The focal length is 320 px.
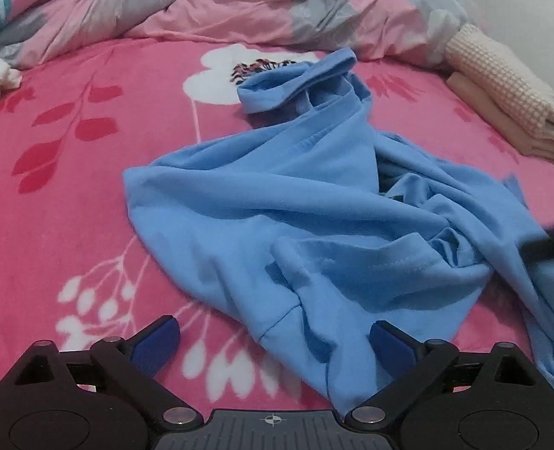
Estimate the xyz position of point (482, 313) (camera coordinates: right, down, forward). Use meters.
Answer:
(0.143, 0.059, 0.180)

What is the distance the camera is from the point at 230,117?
30.6 cm

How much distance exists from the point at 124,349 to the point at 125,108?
0.945ft

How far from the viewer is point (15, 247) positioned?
15.9 centimetres

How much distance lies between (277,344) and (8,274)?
17.2 cm

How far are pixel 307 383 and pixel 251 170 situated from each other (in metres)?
0.14

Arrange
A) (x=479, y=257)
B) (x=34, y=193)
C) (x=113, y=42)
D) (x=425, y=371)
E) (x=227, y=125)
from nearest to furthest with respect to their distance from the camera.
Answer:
(x=425, y=371), (x=479, y=257), (x=34, y=193), (x=227, y=125), (x=113, y=42)

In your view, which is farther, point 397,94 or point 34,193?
point 397,94

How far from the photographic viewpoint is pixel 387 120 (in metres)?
0.37

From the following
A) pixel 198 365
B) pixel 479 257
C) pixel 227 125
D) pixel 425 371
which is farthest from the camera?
pixel 227 125

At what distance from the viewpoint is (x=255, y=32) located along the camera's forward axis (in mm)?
467

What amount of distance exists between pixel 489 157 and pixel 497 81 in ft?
0.68

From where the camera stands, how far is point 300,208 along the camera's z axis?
0.17m

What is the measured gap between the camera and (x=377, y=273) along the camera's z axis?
0.16 meters

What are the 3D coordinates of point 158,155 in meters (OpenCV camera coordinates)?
(-0.098, -0.059, 0.247)

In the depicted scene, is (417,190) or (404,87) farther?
(404,87)

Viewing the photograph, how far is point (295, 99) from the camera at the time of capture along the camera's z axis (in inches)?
10.52

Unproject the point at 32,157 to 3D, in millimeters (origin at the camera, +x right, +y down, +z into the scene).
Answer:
(-224, -67, 224)

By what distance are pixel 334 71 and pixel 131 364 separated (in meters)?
0.26

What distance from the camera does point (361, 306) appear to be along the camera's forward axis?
148 millimetres

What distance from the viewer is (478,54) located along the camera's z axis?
18.58 inches

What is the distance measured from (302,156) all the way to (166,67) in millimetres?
292
